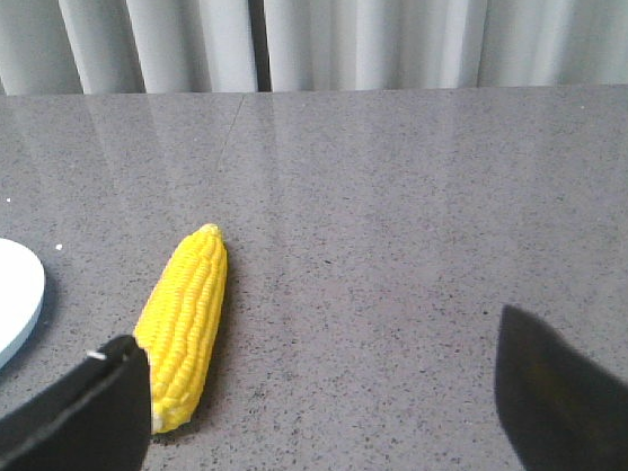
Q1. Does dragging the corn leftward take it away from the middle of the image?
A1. yes

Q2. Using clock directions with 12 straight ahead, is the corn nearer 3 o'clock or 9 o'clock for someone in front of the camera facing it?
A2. 3 o'clock

